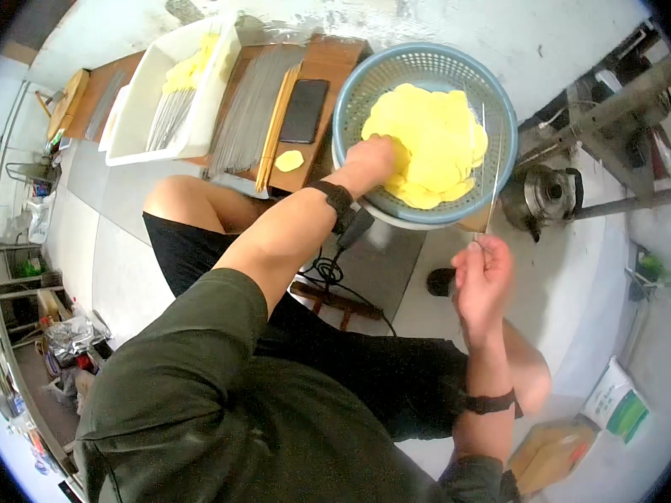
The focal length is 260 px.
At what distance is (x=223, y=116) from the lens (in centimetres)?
50.9

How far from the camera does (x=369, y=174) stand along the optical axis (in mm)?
374

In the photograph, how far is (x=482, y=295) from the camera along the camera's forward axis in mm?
268

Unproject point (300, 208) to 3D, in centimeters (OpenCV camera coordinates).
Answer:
(-4.1, -5.1, 29.7)

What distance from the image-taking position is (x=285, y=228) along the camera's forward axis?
28.3cm

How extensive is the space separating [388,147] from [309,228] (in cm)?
22.3

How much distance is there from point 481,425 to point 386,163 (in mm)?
426

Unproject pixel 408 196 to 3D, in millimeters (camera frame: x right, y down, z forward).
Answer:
(140, -107, 477)

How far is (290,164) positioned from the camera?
0.488m

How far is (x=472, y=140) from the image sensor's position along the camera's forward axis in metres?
0.420

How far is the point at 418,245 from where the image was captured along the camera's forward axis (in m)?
0.757

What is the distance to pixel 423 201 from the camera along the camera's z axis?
466 millimetres

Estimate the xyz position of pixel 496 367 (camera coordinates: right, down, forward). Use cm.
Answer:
(20.6, 14.8, 25.7)

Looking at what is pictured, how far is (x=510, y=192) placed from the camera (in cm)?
62.2
